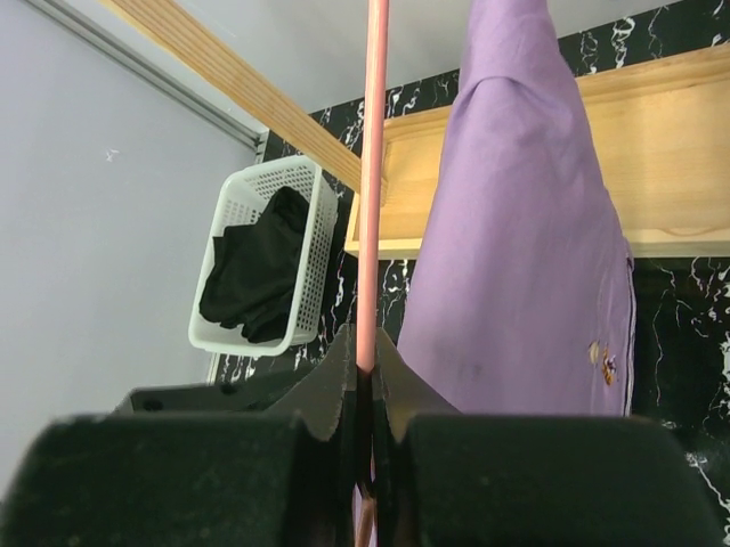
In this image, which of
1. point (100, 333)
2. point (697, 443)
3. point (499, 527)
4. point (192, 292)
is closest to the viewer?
point (499, 527)

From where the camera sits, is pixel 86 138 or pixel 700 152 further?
pixel 86 138

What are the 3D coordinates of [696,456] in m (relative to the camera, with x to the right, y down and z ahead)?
(0.336, 0.183, 0.454)

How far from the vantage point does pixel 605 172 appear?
1.902 ft

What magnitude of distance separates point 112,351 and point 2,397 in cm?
17.3

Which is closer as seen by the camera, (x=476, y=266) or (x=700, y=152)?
(x=476, y=266)

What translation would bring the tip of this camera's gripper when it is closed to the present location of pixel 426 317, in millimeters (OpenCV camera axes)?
(23, -4, 22)

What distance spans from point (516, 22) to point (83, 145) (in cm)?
84.3

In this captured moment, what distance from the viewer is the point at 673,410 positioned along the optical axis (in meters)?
0.475

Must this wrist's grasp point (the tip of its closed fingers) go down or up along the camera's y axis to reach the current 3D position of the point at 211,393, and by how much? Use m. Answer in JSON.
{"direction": "down", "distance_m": 0.033}

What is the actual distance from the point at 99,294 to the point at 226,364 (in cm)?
26.7

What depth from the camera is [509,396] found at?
19.4 centimetres

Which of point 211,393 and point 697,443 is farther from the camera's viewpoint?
point 697,443

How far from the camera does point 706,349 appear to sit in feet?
1.555

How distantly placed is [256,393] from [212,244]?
0.717 meters

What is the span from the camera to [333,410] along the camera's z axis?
0.079m

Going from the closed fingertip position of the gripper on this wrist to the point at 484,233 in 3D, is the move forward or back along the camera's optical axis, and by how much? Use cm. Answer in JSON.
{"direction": "forward", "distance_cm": 2.8}

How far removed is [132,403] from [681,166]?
2.024ft

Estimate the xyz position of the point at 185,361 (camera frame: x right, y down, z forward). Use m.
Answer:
(-0.396, 0.179, 0.956)

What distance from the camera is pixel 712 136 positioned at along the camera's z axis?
52.2 centimetres

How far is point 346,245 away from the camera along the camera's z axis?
2.407 ft

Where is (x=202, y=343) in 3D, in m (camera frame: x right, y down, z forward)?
(-0.297, 0.116, 0.793)

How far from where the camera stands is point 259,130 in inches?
42.30

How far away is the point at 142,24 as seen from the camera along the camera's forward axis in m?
0.426

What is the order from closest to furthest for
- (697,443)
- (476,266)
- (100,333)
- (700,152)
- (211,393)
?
(476,266), (211,393), (697,443), (700,152), (100,333)

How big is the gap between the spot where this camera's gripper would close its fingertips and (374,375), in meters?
0.049
